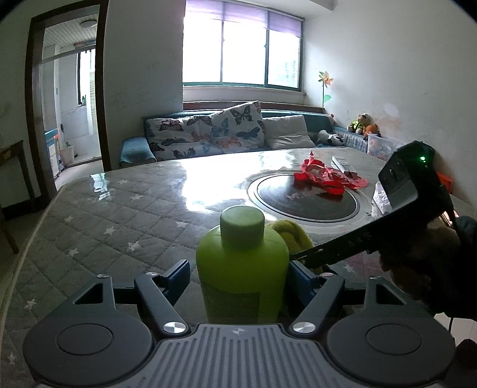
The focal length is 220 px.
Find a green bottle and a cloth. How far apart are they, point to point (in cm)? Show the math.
Green bottle: at (242, 263), depth ≈ 11.5 cm
Cloth: at (291, 232), depth ≈ 21.6 cm
Difference in the image plane ≈ 5.0 cm
Depth difference = 21.6 - 11.5 = 10.1 cm
Total distance = sqrt(difference in the image plane^2 + depth difference^2) = sqrt(5.0^2 + 10.1^2) = 11.3 cm
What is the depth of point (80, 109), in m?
2.923
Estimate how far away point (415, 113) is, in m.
1.563
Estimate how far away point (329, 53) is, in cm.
228.3
